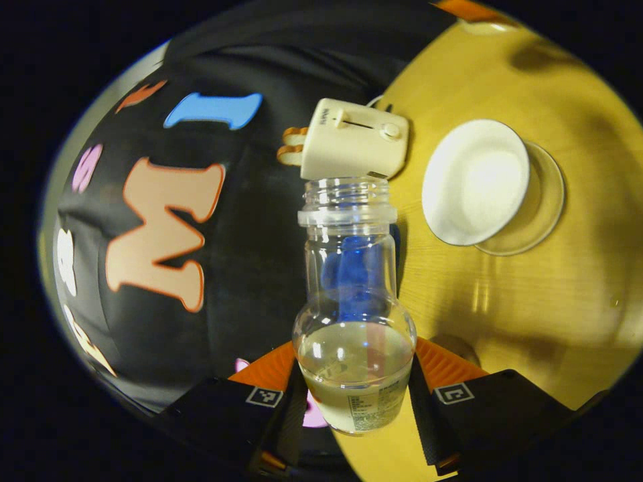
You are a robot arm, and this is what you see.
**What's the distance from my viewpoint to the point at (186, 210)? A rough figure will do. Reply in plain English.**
0.42 meters, roughly.

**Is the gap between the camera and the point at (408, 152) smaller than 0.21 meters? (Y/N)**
N.

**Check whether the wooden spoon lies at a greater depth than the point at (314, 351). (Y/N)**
I can't tell, because I don't see any wooden spoon.

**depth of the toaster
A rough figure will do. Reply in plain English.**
About 0.28 meters.

